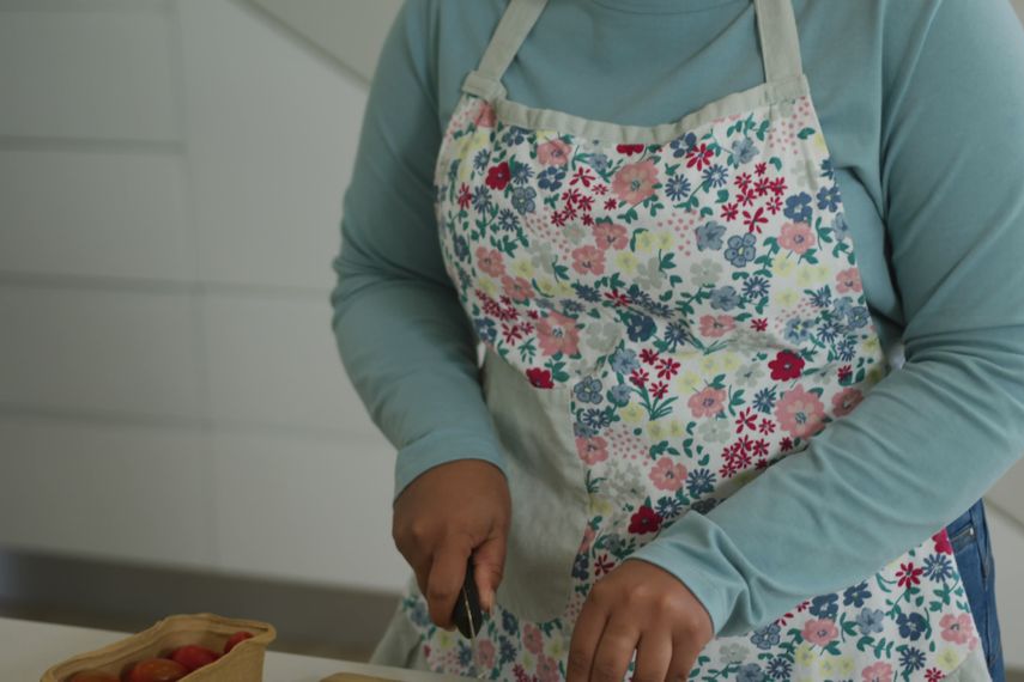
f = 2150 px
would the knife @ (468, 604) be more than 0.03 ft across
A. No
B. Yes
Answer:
B
